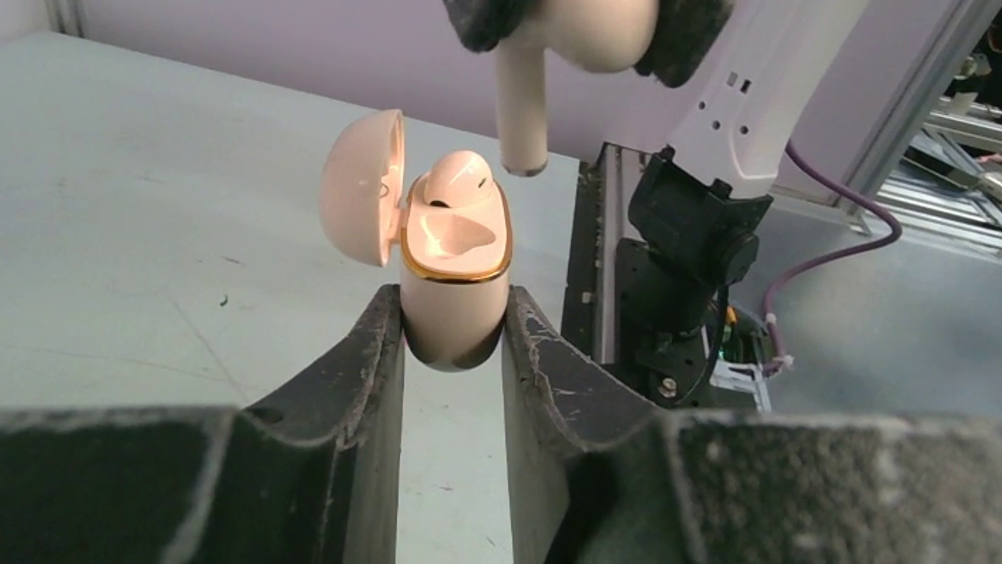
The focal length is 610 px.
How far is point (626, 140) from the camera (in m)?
0.769
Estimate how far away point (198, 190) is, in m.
0.560
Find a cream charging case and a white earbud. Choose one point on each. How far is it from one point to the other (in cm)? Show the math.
Cream charging case: pixel (450, 239), depth ≈ 12.3 cm
White earbud: pixel (459, 185), depth ≈ 13.0 cm
Offset in the image plane ≈ 1.1 cm
Depth offset = 13.0 - 12.3 = 0.7 cm
Total distance = √(offset in the image plane² + depth offset²) = √(1.1² + 0.7²) = 1.3 cm
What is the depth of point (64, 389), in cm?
37.2
